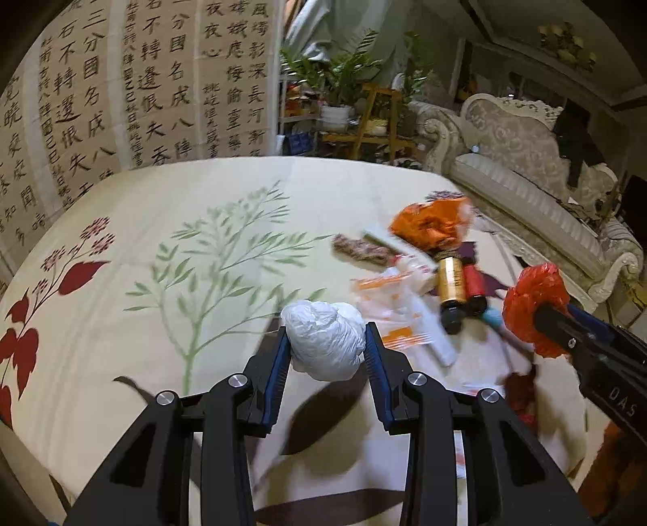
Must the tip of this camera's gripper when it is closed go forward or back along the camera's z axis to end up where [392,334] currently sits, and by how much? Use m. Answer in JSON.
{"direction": "forward", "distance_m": 0.025}

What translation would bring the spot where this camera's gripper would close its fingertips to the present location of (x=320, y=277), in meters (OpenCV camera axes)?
(-0.005, -0.030, 0.083)

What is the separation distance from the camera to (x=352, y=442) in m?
0.121

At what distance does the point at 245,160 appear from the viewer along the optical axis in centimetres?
40.2

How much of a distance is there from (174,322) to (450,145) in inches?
65.74

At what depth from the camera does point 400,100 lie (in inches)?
39.46

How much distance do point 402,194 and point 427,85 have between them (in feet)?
11.422

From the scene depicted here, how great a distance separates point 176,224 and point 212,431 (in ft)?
0.871

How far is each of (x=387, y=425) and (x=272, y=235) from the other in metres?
0.217

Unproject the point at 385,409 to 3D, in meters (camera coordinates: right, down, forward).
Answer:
(0.018, 0.042, 0.066)

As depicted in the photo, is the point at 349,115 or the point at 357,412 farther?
the point at 349,115

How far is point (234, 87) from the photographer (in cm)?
68.6

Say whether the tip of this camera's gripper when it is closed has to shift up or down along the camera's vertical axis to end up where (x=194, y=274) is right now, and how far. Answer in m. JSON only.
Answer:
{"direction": "up", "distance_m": 0.032}

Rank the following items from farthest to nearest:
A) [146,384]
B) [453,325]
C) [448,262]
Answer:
[448,262]
[453,325]
[146,384]

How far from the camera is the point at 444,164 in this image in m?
1.383

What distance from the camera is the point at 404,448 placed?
4.63 inches

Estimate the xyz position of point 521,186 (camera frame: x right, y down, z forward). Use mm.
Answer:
(1187, -522, 1101)

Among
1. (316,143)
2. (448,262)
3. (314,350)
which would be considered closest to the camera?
(314,350)

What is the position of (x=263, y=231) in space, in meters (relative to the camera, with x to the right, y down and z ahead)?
(-0.067, -0.042, 0.254)

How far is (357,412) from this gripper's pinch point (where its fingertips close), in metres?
0.056

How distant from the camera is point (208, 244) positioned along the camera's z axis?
0.758ft

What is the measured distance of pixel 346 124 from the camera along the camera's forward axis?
3.497ft

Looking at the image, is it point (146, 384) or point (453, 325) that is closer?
point (146, 384)

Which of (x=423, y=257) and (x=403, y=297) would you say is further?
(x=423, y=257)

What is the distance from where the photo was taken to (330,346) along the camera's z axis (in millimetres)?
100

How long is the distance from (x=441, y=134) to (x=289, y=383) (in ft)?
5.461

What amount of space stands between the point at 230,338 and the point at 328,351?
0.309 feet
